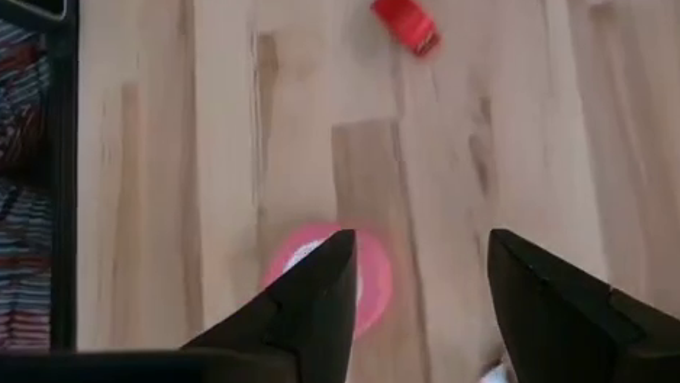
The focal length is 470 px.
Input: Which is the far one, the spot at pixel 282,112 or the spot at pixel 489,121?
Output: the spot at pixel 282,112
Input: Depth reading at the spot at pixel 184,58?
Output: about 30.5 centimetres
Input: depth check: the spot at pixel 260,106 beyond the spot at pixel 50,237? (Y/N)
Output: N
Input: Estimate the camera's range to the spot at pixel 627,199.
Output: about 20.8 centimetres
